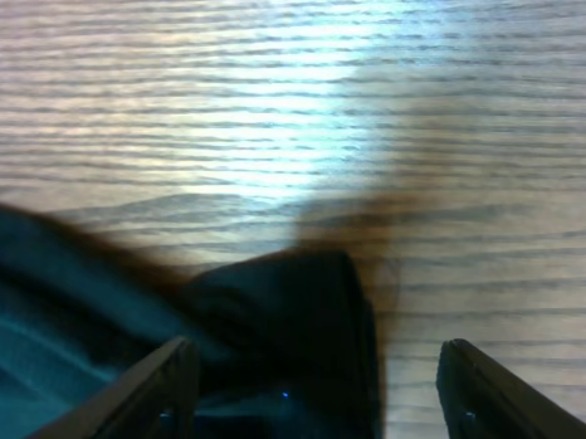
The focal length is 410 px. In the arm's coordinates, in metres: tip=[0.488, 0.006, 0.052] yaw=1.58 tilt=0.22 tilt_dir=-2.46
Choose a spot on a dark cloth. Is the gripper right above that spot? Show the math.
Dark cloth: pixel (39, 323)
Where the gripper would land: (338, 270)
Gap right in the image ≈ -0.117 m
Gap up in the image ≈ -0.027 m
Image right, in the arm's axes = (cos(yaw), sin(yaw)) = (cos(1.58), sin(1.58)) = (-0.009, 1.000)
Image up, in the arm's axes = (-sin(yaw), cos(yaw)) = (-1.000, -0.009)
Move = gap right × image right + gap up × image up = -0.117 × (-0.009, 1.000) + (-0.027) × (-1.000, -0.009) = (0.028, -0.117) m
Goal = tip + move = (0.488, 0.006) + (0.028, -0.117) = (0.516, -0.111) m
Distance to move = √(0.028² + (-0.117)²) = 0.120 m
Lined up (within 0.02 m)? 0.120 ≥ 0.02, so no
